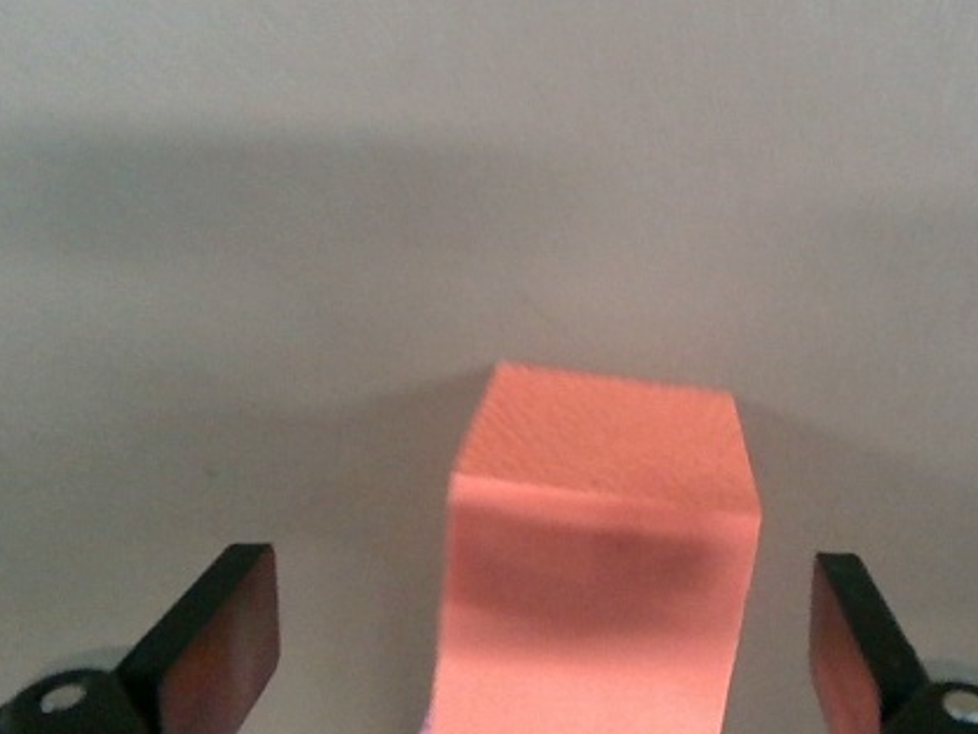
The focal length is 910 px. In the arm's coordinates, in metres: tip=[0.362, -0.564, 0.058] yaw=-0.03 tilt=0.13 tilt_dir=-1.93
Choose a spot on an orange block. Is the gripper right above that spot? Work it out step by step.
Orange block: at (603, 495)
Where the gripper would land: (549, 575)
Offset right in the picture ≈ 0.011 m
Offset up in the picture ≈ 0.016 m
Picture right, in the arm's axes = (cos(yaw), sin(yaw)) = (cos(-0.03), sin(-0.03)) = (1.000, -0.030)
Picture up, in the arm's axes = (-sin(yaw), cos(yaw)) = (0.030, 1.000)
Move = offset right × picture right + offset up × picture up = 0.011 × (1.000, -0.030) + 0.016 × (0.030, 1.000) = (0.011, 0.016) m
Goal = tip + move = (0.362, -0.564) + (0.011, 0.016) = (0.373, -0.548) m
Length of the move = √(0.011² + 0.016²) = 0.019 m
Lined up (within 0.02 m)? 0.019 < 0.02, so yes
